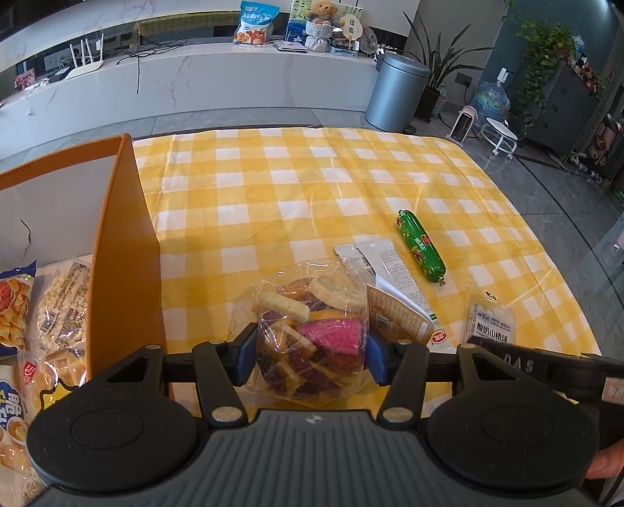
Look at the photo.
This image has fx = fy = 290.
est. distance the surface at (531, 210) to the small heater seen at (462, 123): 62.2 centimetres
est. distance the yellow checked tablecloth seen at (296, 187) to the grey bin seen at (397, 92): 120.5 centimetres
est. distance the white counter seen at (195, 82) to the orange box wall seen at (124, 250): 128.8 centimetres
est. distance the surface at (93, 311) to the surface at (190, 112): 138.6 centimetres
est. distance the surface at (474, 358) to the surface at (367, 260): 17.8 centimetres
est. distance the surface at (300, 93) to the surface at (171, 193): 123.5 centimetres
